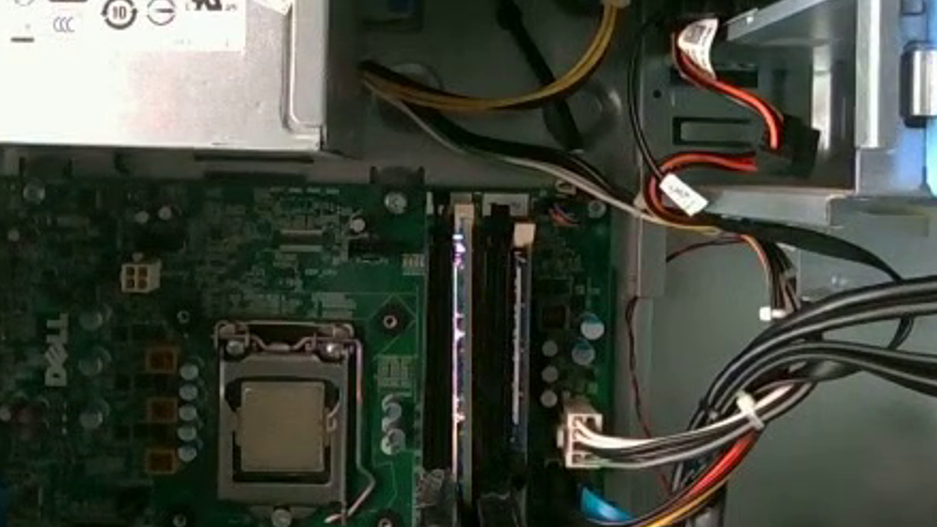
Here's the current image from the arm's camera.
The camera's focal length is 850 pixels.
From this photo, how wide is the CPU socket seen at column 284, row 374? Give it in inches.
approx. 1.8 inches
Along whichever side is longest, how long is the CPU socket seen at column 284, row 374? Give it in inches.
approx. 2.6 inches
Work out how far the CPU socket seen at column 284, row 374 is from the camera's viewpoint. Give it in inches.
approx. 11.9 inches
